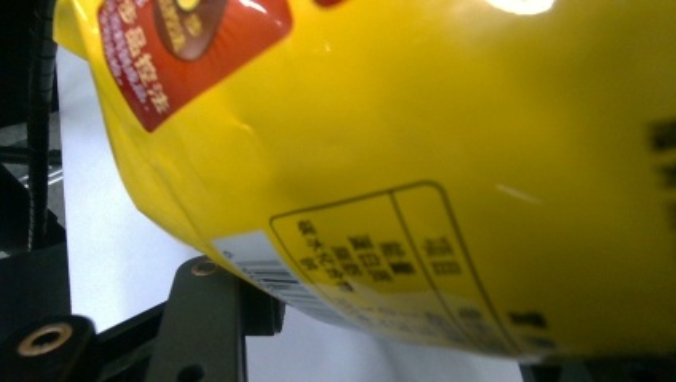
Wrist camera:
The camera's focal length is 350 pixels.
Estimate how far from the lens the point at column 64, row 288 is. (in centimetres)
The distance between the camera and the point at column 64, row 288 comes out to 18.3 cm.

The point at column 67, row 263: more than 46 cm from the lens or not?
no

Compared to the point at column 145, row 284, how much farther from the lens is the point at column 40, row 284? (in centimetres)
The extra depth of the point at column 40, row 284 over the point at column 145, row 284 is 5.1 cm.

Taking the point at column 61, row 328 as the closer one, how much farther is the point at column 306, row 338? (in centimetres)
The front-to-back separation from the point at column 61, row 328 back to the point at column 306, row 338 is 5.4 cm.

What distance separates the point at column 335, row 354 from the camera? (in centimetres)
The scene depth at the point at column 335, row 354 is 11.4 cm.

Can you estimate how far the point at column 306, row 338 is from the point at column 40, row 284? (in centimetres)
distance from the point at column 40, row 284 to the point at column 306, row 338 is roughly 16.8 cm

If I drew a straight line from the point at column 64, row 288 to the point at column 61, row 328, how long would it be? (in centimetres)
distance from the point at column 64, row 288 to the point at column 61, row 328 is roughly 15.5 cm

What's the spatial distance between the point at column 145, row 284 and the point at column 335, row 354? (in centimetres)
The point at column 145, row 284 and the point at column 335, row 354 sit about 8.1 cm from each other.

